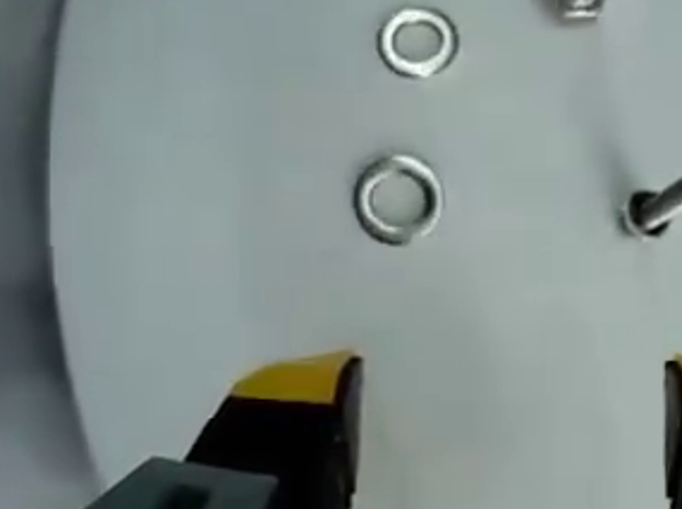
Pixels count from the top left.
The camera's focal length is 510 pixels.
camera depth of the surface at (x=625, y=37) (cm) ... 18.7
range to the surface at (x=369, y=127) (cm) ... 20.4
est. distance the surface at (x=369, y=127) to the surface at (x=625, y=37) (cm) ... 12.5
